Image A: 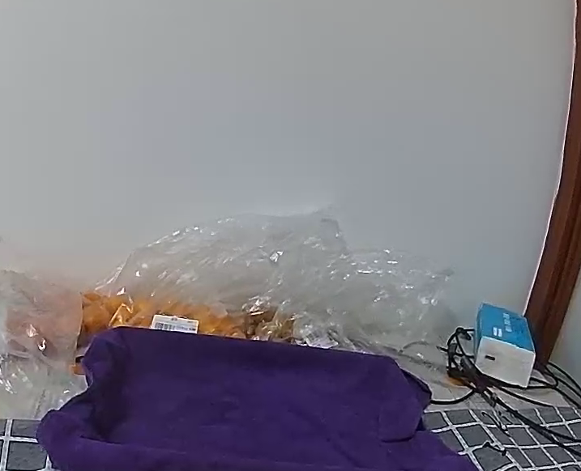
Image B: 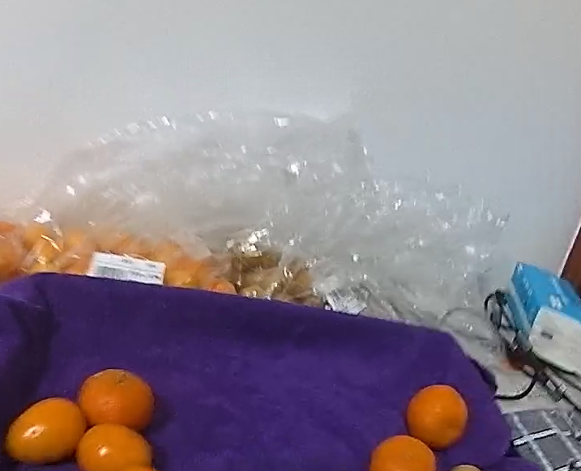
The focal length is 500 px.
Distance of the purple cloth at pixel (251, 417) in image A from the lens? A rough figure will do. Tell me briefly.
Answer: Depth: 472 mm.
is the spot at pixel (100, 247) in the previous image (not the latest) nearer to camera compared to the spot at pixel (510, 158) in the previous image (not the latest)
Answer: yes
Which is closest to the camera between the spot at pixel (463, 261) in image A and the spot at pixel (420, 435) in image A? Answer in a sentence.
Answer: The spot at pixel (420, 435) in image A is in front.
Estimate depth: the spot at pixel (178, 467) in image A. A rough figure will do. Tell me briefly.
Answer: 354 mm or so.
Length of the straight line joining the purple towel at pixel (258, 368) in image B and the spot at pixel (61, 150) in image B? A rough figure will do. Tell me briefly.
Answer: Straight line: 260 mm.
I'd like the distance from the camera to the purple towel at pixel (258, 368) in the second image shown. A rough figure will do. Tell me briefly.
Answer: Approximately 337 mm.
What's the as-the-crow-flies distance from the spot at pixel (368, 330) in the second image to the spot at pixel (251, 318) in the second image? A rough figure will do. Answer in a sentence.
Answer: My estimate is 93 mm.
